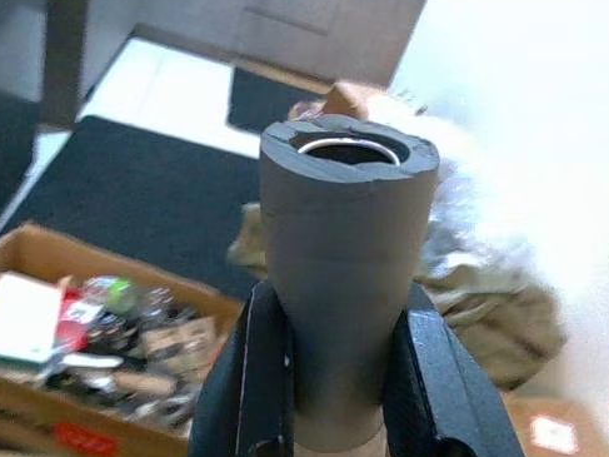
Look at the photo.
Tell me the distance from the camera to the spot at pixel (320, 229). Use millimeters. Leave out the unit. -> 72
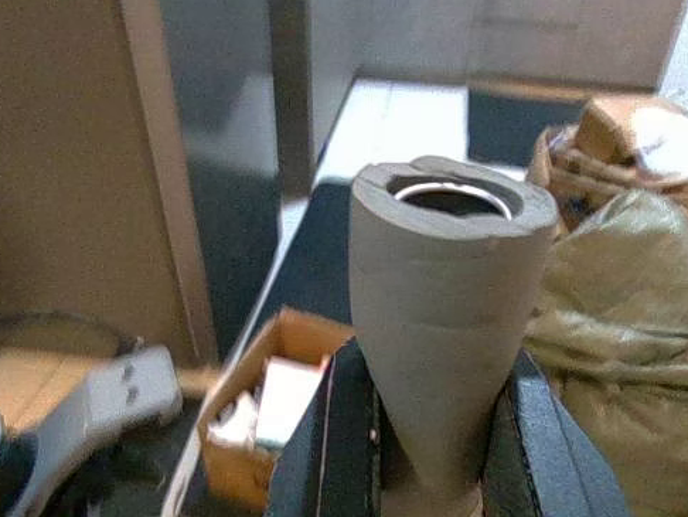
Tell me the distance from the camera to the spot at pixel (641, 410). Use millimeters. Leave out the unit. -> 807
